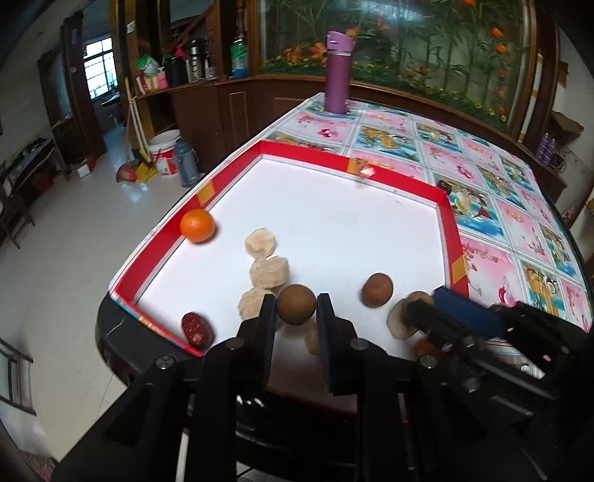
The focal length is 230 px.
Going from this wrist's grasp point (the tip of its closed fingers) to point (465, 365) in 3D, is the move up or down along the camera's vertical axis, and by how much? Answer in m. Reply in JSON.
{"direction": "down", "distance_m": 0.018}

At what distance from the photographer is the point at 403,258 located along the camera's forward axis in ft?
0.65

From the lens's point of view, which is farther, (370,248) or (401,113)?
(401,113)

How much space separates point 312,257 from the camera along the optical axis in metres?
0.20

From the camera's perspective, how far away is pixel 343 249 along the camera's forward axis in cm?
20.3

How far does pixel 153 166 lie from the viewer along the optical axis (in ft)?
5.41

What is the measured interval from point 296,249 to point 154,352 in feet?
0.48

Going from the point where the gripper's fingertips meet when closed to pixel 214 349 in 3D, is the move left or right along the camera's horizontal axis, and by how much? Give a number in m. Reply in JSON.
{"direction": "left", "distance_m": 0.029}

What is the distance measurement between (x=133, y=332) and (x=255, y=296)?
0.11 meters

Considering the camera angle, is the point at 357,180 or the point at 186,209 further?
the point at 357,180

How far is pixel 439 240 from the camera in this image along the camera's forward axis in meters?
0.22

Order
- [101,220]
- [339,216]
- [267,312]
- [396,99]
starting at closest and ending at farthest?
1. [267,312]
2. [339,216]
3. [396,99]
4. [101,220]

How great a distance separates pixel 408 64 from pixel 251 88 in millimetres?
994

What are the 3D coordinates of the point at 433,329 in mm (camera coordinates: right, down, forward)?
(72, 44, 96)

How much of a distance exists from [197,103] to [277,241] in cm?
150.2

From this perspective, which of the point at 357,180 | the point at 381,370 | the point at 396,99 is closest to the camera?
the point at 381,370

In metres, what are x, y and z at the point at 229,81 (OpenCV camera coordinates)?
(-0.401, -1.011, 1.103)

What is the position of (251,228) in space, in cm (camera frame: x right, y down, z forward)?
(-4.1, -1.5, 21.5)

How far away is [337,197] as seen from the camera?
25.4cm

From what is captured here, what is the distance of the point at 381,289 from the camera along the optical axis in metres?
0.15

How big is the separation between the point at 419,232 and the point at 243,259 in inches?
7.32

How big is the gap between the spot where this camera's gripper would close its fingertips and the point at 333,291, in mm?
53

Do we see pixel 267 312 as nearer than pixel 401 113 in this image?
Yes

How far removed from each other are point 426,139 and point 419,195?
0.30 meters

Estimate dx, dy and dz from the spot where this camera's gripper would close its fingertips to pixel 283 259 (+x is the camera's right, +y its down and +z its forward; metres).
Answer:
(-0.007, -0.025, 0.021)

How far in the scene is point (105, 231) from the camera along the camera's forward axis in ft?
4.10

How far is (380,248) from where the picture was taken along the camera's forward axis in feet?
0.68
